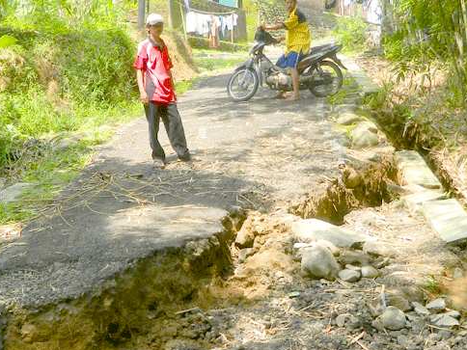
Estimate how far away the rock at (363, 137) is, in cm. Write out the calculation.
Edges: (349, 138), (379, 138)
Real span ~ 30.5 cm
Apparent span = 379 - 349 = 30 px
Focal length ~ 600 px
Depth = focal length * real span / apparent span = 600 * 30.5 / 30 = 610.0 cm
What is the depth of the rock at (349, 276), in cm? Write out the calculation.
Edges: (338, 275), (361, 275)
Real span ~ 14.6 cm
Apparent span = 361 - 338 = 23 px
Depth = focal length * real span / apparent span = 600 * 14.6 / 23 = 380.9 cm
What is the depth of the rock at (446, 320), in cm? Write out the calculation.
Edges: (430, 320), (458, 320)
Real span ~ 15.2 cm
Apparent span = 458 - 430 = 28 px
Depth = focal length * real span / apparent span = 600 * 15.2 / 28 = 325.7 cm
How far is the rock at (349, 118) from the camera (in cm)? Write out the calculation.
Edges: (335, 119), (360, 119)
Real span ~ 27.8 cm
Apparent span = 360 - 335 = 25 px
Depth = focal length * real span / apparent span = 600 * 27.8 / 25 = 667.2 cm
